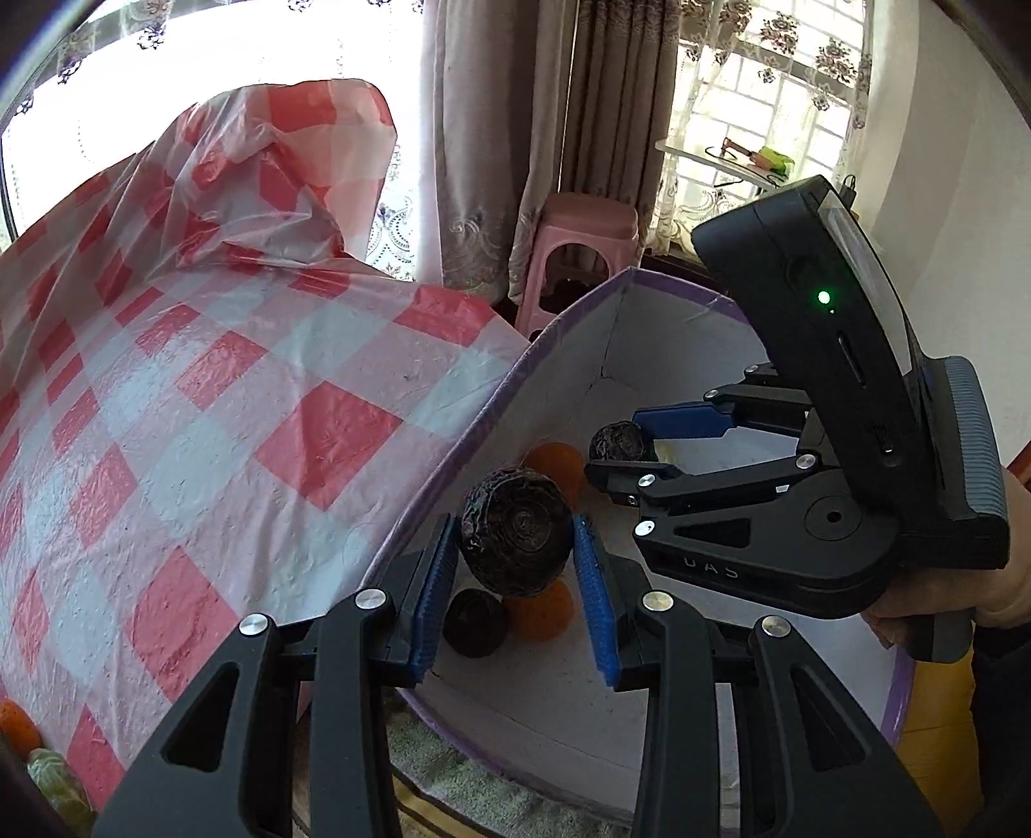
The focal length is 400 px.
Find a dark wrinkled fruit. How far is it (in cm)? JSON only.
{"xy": [517, 519], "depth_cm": 11.6}
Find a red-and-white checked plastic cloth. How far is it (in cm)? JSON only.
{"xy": [227, 405], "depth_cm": 17.3}
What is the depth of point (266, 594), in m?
0.117
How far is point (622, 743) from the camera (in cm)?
17.0
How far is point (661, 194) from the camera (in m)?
1.304
